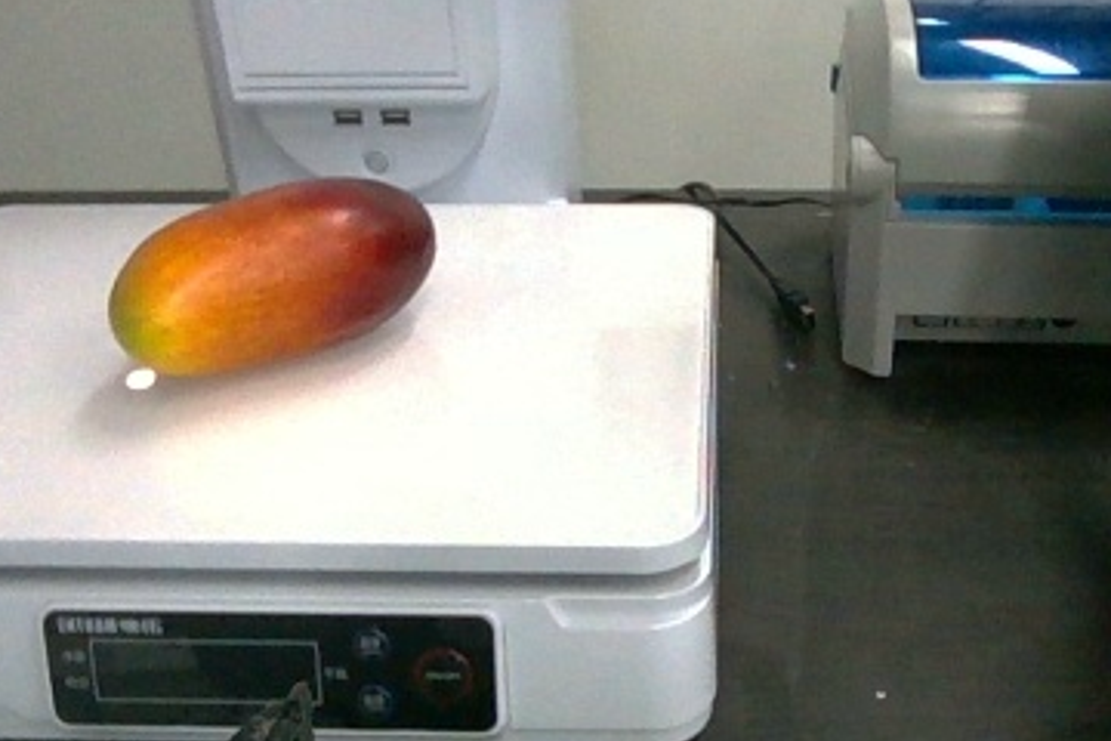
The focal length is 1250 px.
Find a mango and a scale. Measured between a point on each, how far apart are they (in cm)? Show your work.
Mango: pixel (270, 273), depth ≈ 40.7 cm
Scale: pixel (57, 603), depth ≈ 35.0 cm
Gap in the image plane ≈ 11.0 cm
Depth gap = 40.7 − 35.0 = 5.7 cm
Distance = √(gap in the image plane² + depth gap²) = √(11.0² + 5.7²) = 12.4 cm
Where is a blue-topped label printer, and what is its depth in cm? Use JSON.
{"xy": [1035, 192], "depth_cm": 56.4}
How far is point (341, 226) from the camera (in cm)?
42.2
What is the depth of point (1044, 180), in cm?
56.1
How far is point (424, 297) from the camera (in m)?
0.491
